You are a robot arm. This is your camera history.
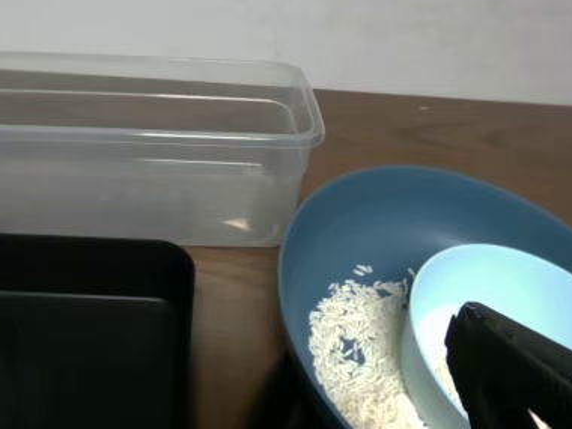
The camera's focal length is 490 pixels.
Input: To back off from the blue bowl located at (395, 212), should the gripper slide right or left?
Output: Left.
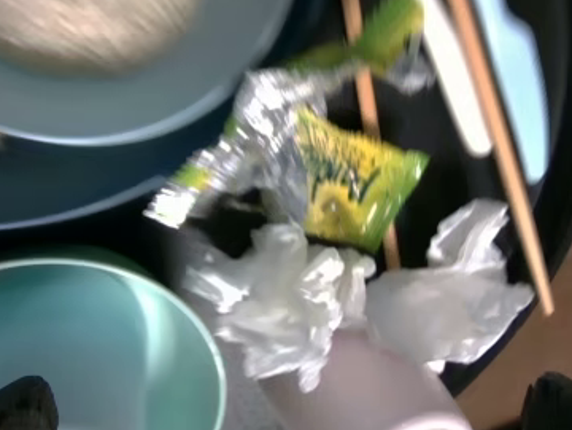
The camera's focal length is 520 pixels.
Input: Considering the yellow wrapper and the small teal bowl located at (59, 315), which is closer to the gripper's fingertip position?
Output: The small teal bowl.
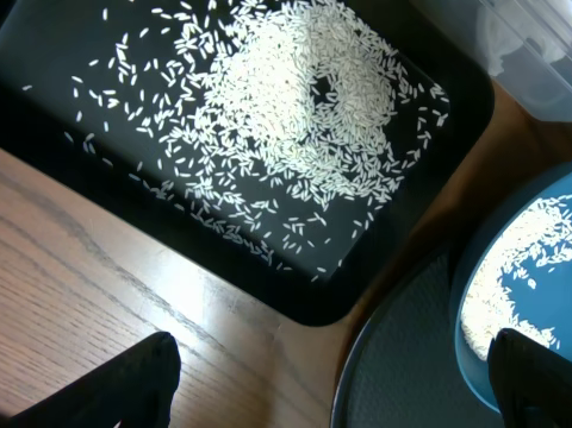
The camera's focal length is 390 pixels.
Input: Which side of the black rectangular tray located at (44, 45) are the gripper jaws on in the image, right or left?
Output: Right.
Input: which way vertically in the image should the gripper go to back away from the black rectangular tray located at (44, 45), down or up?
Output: Down.
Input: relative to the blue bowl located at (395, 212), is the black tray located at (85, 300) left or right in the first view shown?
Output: Left.
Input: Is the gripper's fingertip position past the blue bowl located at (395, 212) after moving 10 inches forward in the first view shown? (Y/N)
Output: Y.
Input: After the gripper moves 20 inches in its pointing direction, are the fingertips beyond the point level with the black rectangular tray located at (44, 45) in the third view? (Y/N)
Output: Y.
